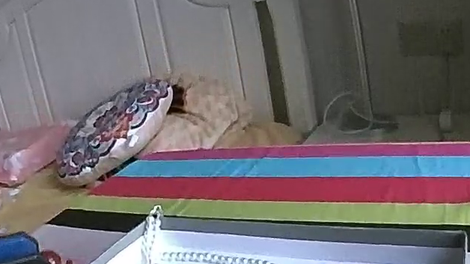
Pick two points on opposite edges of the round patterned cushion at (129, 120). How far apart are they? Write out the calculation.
Real size ≈ 36.1 cm
Edge pixels: (57, 169), (172, 92)
Apparent size = √((172 − 57)² + (169 − 92)²) = 138 px
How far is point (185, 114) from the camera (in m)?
1.234
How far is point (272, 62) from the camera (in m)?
1.278
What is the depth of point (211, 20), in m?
1.293
